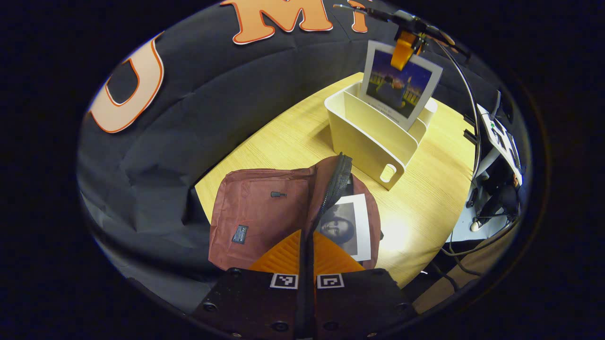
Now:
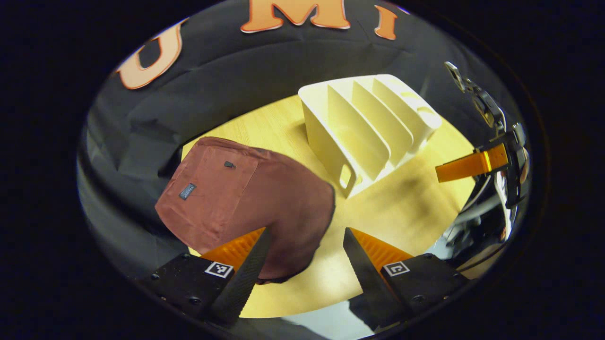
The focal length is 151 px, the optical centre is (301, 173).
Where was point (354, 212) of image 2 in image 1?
[398, 199]
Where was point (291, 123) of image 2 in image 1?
[306, 134]
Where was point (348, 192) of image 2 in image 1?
[392, 184]
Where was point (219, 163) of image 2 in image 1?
[263, 196]
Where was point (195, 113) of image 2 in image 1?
[201, 147]
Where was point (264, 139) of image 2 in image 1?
[288, 157]
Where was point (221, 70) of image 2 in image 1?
[219, 94]
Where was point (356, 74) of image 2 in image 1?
[340, 72]
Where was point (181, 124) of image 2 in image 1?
[187, 163]
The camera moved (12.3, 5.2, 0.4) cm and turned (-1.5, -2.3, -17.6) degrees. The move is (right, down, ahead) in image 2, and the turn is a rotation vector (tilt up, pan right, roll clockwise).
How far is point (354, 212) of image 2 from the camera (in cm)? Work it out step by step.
Match in image 1: (398, 199)
Lens distortion: too large to triangulate
Depth ≈ 33.3 cm
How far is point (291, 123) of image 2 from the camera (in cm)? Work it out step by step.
Match in image 1: (306, 134)
Lens distortion: too large to triangulate
Depth ≈ 51.9 cm
